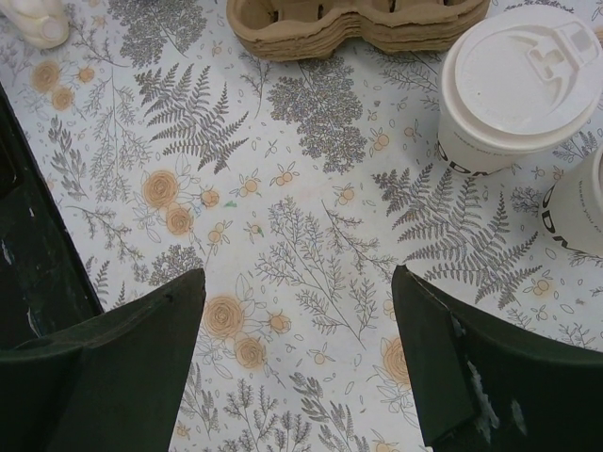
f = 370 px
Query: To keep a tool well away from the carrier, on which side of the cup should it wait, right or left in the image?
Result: right
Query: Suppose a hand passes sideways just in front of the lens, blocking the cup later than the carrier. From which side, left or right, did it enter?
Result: left
